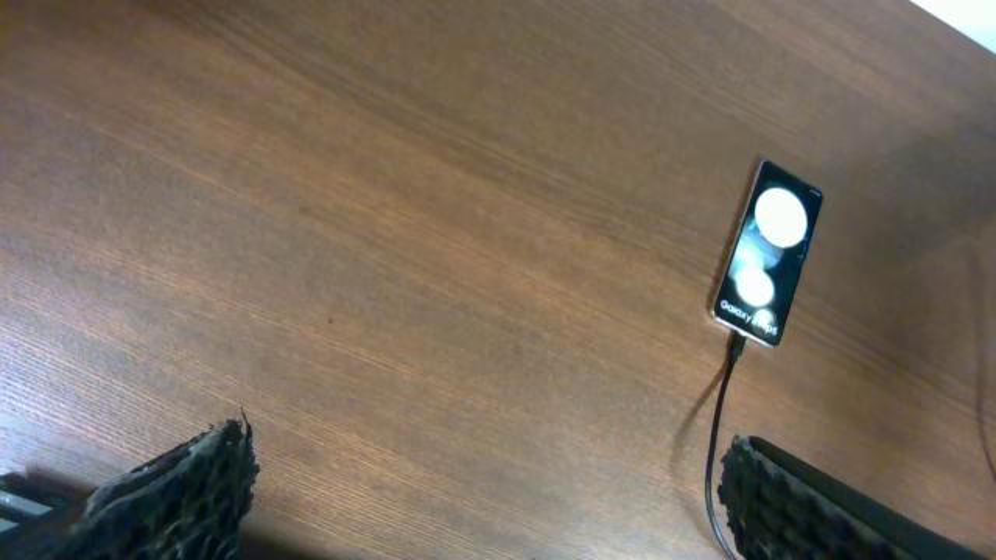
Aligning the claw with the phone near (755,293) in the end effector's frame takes 0.227 m right and 0.134 m down.
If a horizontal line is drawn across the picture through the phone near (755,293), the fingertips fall below it.
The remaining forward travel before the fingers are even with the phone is 0.326 m.
